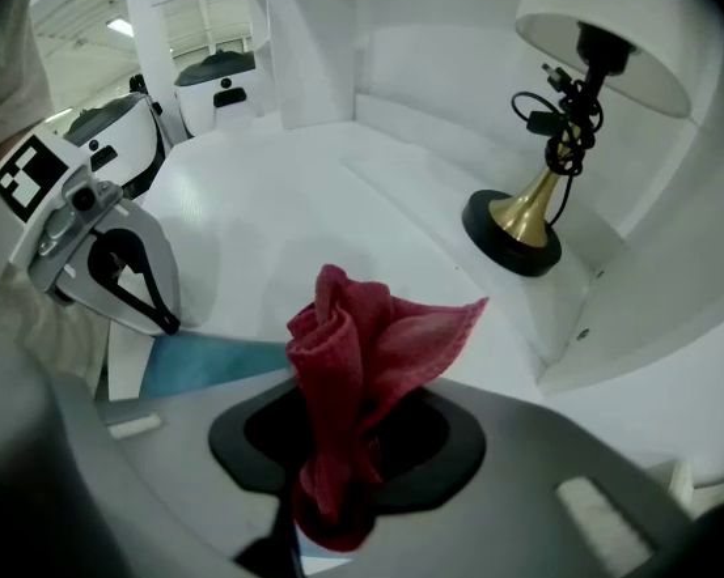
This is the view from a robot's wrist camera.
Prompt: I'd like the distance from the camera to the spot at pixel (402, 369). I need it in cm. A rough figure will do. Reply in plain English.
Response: From the viewpoint of this photo, the spot at pixel (402, 369) is 8 cm away.

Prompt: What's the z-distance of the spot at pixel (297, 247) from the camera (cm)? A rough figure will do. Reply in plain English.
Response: The spot at pixel (297, 247) is at a depth of 20 cm.

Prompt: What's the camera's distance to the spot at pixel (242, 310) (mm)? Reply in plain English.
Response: The camera sees the spot at pixel (242, 310) at a depth of 160 mm.

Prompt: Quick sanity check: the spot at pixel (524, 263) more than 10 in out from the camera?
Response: No

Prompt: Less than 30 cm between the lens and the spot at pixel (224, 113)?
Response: No

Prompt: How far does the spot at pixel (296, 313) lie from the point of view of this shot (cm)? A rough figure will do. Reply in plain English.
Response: The camera sees the spot at pixel (296, 313) at a depth of 16 cm.

